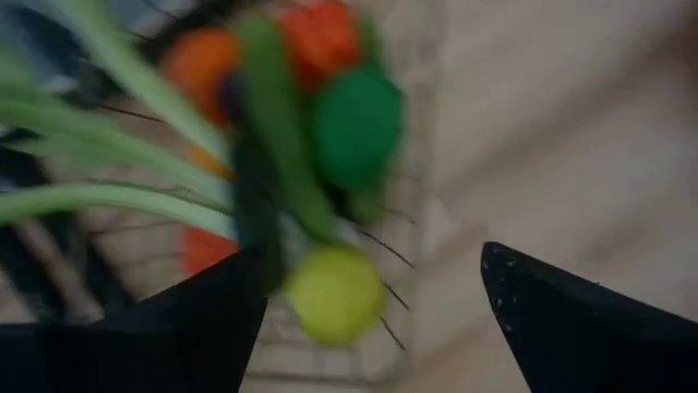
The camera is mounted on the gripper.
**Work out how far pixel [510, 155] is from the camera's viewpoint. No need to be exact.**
The camera is 0.35 m from pixel [510, 155].

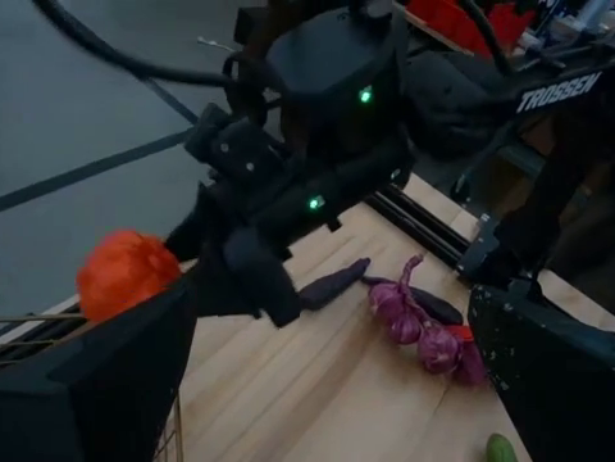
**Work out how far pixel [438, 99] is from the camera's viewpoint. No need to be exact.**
The camera is 0.27 m from pixel [438, 99].

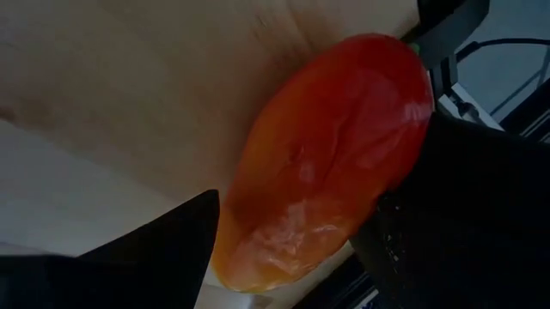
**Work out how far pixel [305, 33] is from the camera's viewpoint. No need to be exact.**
The camera is 0.12 m from pixel [305, 33].

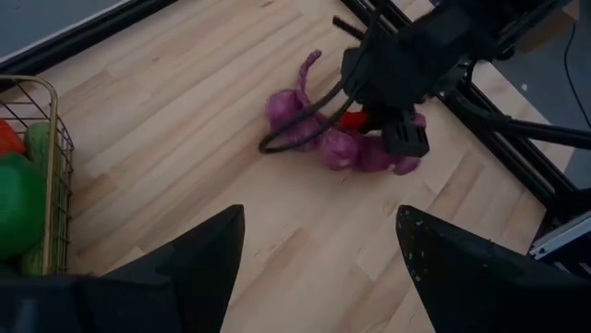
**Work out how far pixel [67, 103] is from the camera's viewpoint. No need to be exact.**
The camera is 0.38 m from pixel [67, 103].

